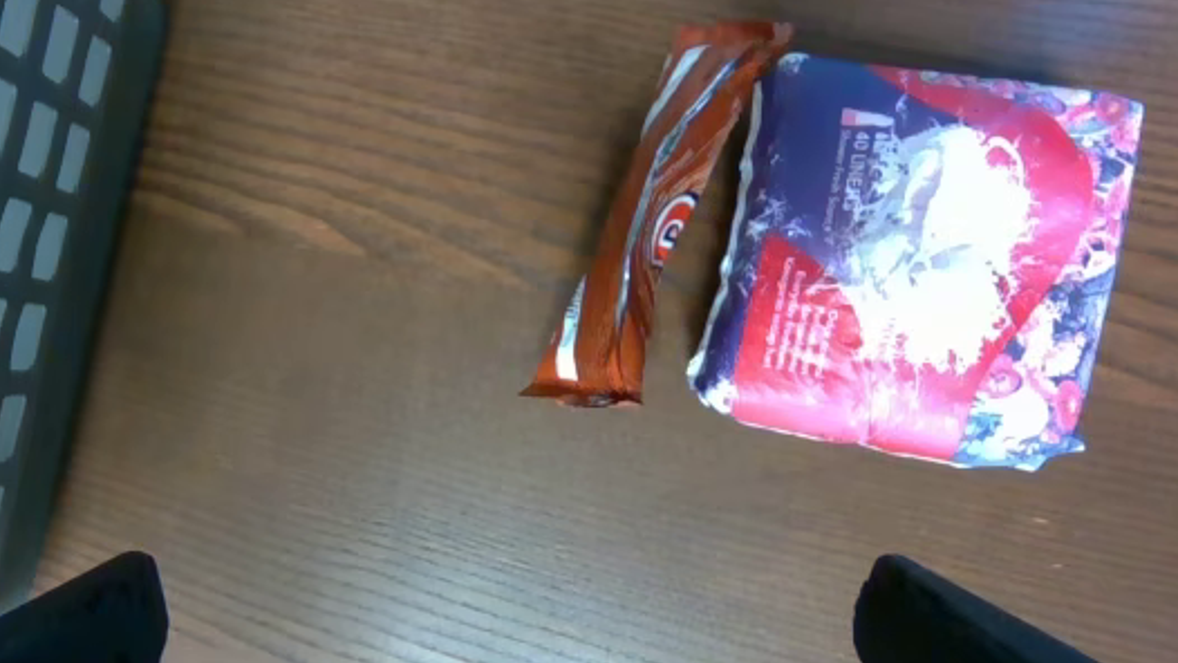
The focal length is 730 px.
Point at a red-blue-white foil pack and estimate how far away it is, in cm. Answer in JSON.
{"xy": [901, 339], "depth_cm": 23.9}
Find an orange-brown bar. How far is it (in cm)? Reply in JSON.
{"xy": [587, 372], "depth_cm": 26.8}
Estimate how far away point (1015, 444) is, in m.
0.236
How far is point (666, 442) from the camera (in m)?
0.305
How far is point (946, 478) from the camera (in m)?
0.290
